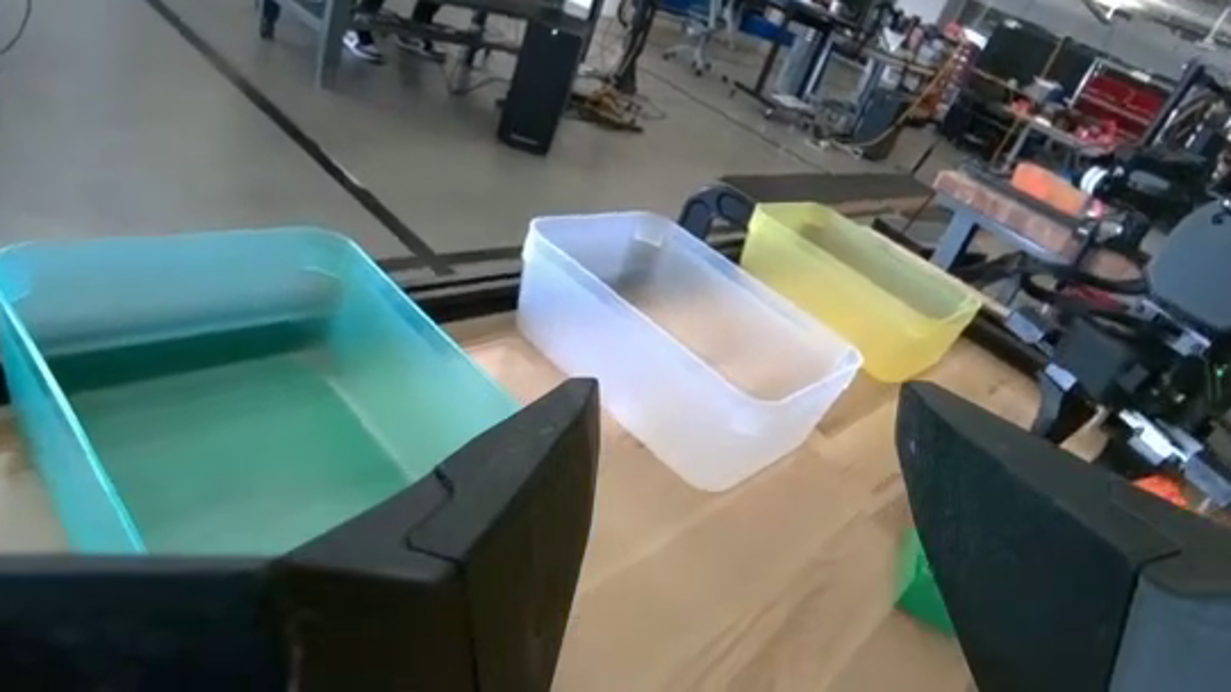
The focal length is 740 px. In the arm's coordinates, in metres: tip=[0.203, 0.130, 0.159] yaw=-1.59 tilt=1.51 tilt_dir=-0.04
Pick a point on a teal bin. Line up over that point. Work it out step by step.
Teal bin: at (212, 374)
Going straight down, the gripper lands: below the picture
Offset right in the picture: about -0.172 m
Offset up in the picture: about 0.187 m
Picture right, in the arm's axes = (cos(yaw), sin(yaw)) = (cos(-1.59), sin(-1.59)) = (-0.019, -1.000)
Picture up, in the arm's axes = (-sin(yaw), cos(yaw)) = (1.000, -0.019)
Move = offset right * picture right + offset up * picture up = -0.172 * (-0.019, -1.000) + 0.187 * (1.000, -0.019) = (0.190, 0.168) m
Target = tip + move = (0.203, 0.130) + (0.190, 0.168) = (0.393, 0.298) m
Length of the move = sqrt(0.190^2 + 0.168^2) = 0.254 m
Lined up before the move (within 0.02 m)? 0.254 >= 0.02, so no
